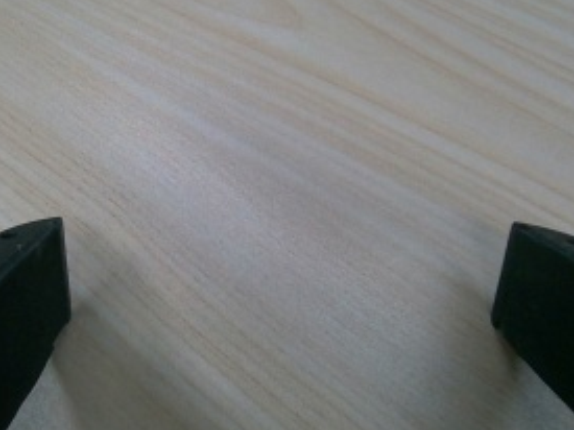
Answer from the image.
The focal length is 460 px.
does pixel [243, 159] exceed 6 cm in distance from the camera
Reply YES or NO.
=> YES
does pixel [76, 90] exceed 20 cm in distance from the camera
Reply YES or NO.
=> NO
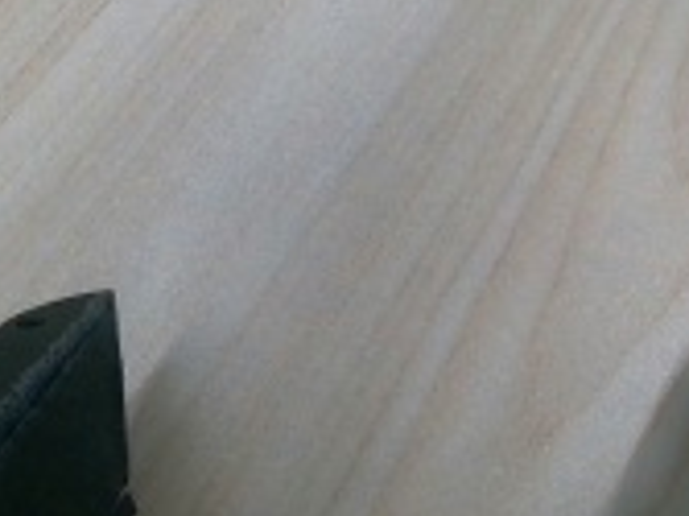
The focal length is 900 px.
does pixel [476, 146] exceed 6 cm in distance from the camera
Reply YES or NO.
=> YES
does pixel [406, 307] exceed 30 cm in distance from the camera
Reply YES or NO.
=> NO
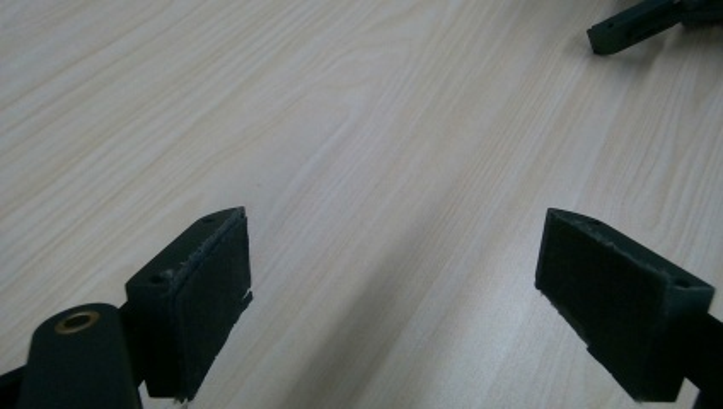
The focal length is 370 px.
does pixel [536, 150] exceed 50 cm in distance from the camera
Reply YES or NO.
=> NO
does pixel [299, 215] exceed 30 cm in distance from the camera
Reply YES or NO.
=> NO
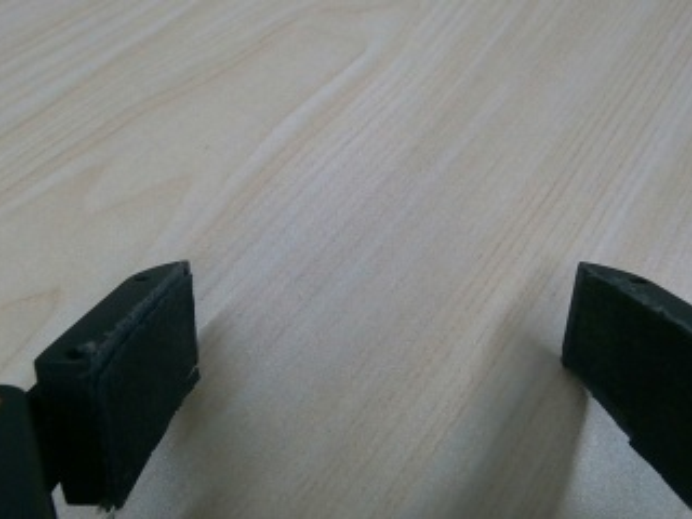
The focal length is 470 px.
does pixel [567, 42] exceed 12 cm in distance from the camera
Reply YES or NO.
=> YES
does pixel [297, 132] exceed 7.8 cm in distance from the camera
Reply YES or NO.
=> YES
